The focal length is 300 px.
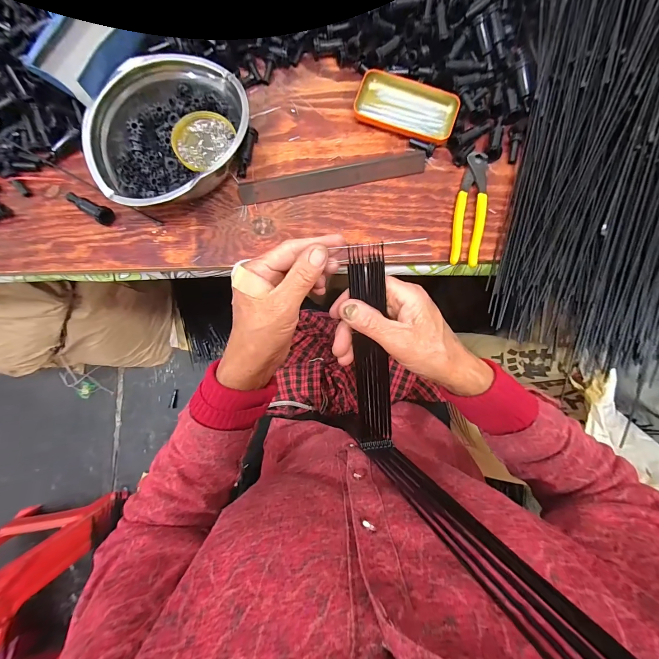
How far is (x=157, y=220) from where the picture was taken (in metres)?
0.432

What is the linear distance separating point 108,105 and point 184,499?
47.8 cm

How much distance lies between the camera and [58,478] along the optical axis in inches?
44.47

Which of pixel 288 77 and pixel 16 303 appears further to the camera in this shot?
pixel 16 303

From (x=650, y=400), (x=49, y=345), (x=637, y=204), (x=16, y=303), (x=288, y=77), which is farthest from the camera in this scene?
(x=49, y=345)

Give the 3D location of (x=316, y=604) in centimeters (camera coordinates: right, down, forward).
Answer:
(-0.7, 14.6, 16.1)

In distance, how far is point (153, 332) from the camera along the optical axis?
1072 mm

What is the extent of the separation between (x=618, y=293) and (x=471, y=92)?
34.8cm

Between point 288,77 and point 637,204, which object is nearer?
point 637,204

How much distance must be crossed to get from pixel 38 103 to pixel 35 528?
1.345 metres

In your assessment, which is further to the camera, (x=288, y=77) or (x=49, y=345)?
(x=49, y=345)

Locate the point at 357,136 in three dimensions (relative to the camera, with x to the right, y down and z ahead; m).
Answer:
(0.042, -0.289, 0.453)

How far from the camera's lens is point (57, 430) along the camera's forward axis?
1139mm

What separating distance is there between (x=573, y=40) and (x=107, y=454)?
167.9cm

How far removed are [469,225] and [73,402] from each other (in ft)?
4.800

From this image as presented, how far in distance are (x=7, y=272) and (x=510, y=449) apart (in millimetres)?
690

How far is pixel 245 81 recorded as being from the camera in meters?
0.462

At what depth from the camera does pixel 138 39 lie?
1.344ft

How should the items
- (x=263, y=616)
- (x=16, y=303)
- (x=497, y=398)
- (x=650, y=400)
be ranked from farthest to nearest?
1. (x=16, y=303)
2. (x=650, y=400)
3. (x=497, y=398)
4. (x=263, y=616)

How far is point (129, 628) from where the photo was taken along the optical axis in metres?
0.181

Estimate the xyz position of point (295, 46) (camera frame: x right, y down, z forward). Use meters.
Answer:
(-0.051, -0.427, 0.458)

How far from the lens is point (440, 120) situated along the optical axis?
1.485ft

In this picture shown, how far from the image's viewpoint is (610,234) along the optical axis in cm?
40.8
